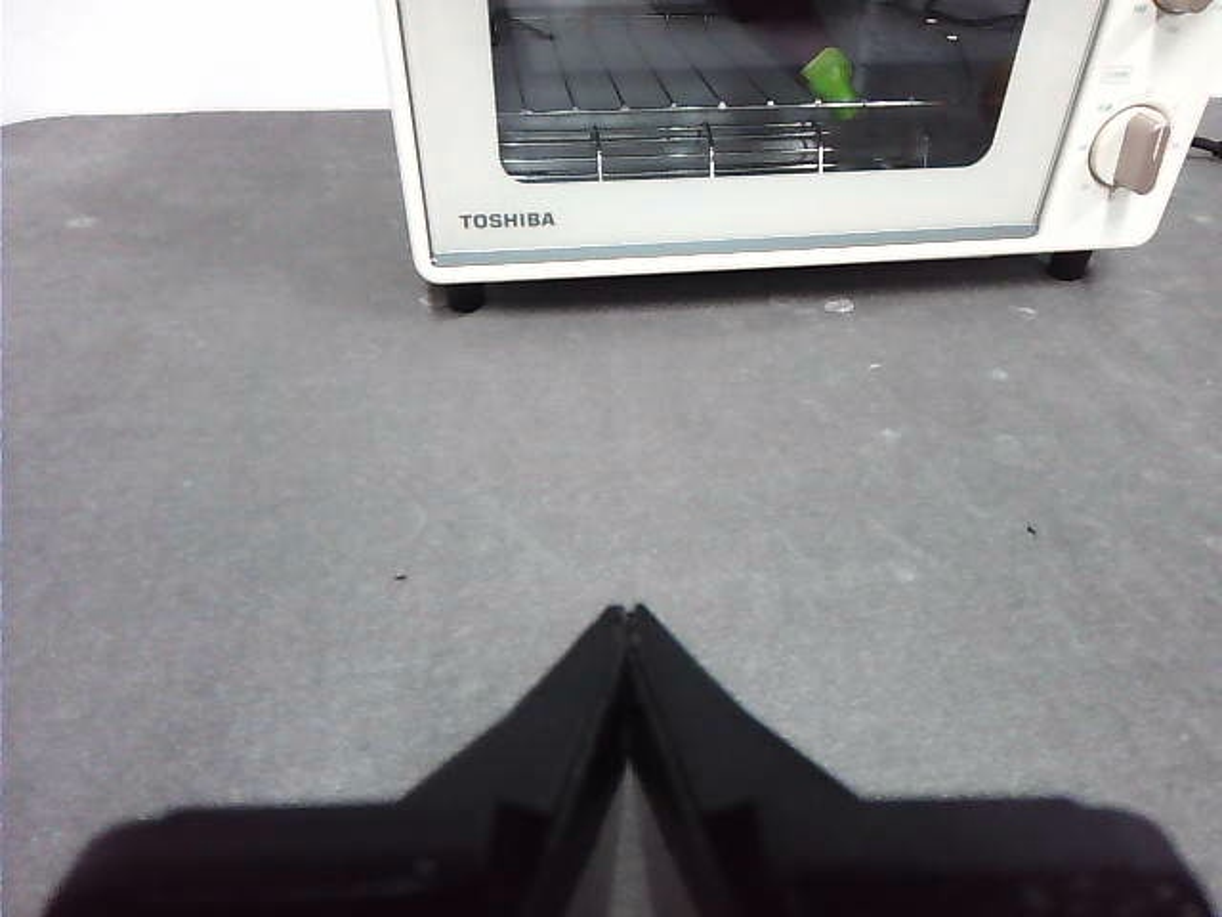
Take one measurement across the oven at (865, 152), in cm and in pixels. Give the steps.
Physical size ~ 35.3 cm
Endpoints: (400, 152), (1184, 152)
Apparent size = 1184 - 400 = 784 px
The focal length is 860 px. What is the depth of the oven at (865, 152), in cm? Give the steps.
Depth = focal length * physical size / apparent size = 860 * 35.3 / 784 = 38.7 cm
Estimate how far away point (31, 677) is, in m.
0.252
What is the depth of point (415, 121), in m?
0.348
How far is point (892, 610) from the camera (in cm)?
27.8
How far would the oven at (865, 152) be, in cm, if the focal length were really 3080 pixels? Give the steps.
Depth = focal length * physical size / apparent size = 3080 * 35.3 / 784 = 138.7 cm
